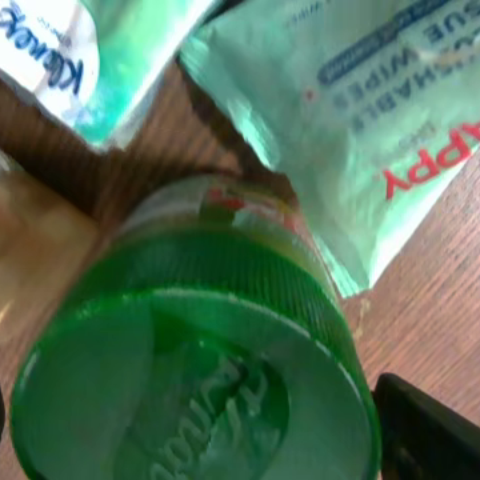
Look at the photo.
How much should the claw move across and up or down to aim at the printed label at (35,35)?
1 inch left, then 3 inches up
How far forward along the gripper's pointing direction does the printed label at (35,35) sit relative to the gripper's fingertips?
2 inches
